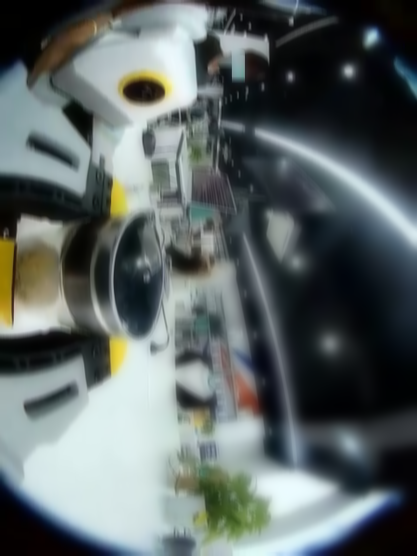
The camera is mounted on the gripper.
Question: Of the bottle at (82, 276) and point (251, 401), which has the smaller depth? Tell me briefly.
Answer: The bottle at (82, 276), I think.

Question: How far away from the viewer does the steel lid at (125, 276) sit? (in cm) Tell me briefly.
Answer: Its depth is about 7.1 cm.

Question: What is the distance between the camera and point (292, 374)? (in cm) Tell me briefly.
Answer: About 327.4 cm.

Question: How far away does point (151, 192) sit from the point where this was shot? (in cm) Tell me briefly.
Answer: It's roughly 33.6 cm from the lens.

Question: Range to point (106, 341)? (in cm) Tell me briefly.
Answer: It's roughly 7.9 cm from the lens.

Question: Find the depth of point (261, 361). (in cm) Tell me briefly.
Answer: 490.2 cm or so.

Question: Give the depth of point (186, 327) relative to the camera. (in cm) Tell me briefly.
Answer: Around 503.0 cm.

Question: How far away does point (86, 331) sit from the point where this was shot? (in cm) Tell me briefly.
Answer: It's about 7.3 cm away.

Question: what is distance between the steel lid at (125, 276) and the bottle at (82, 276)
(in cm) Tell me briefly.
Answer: It comes to 1.9 cm.

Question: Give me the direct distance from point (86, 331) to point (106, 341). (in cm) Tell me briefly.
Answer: ~1.2 cm

